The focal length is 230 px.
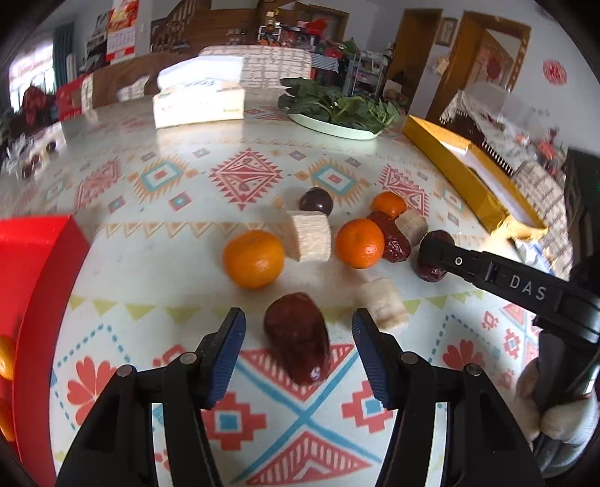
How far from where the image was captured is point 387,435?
9.4 cm

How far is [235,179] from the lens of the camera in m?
0.208

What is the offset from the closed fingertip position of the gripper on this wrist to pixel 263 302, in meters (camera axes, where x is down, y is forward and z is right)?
(-0.004, 0.007, -0.021)

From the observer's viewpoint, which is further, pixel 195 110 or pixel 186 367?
pixel 195 110

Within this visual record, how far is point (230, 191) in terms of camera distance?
0.196 m

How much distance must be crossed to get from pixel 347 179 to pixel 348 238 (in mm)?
118

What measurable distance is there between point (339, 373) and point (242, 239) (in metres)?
0.094

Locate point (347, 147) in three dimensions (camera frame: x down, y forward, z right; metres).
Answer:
(-0.148, 0.297, 0.067)

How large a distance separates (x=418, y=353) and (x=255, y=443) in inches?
4.49

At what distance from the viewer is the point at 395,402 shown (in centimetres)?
5.7

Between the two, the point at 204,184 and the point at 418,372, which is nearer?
the point at 418,372

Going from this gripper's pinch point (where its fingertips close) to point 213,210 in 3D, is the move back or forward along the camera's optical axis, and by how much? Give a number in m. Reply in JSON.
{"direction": "forward", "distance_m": 0.048}

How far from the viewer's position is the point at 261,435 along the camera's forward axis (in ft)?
0.291

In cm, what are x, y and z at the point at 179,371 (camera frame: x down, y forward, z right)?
(4.0, 6.2, -4.0)

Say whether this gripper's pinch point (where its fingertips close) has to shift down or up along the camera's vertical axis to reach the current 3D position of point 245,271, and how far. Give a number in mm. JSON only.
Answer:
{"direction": "up", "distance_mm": 25}

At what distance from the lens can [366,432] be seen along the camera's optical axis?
0.095m

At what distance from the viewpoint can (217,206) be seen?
0.595 feet

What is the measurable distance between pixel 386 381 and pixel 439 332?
0.356 ft

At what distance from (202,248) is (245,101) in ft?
1.236

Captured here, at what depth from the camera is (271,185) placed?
0.688 feet

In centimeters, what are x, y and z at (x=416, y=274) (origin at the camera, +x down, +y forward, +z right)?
(1.8, 17.1, 9.6)

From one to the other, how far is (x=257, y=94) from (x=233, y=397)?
54.9cm

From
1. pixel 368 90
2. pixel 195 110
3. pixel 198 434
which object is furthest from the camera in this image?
pixel 368 90

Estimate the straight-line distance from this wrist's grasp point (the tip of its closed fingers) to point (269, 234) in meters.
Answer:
0.048

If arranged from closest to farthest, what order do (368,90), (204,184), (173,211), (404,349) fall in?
(404,349) → (173,211) → (204,184) → (368,90)

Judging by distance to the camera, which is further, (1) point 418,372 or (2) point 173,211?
(2) point 173,211

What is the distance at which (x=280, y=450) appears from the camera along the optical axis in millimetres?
85
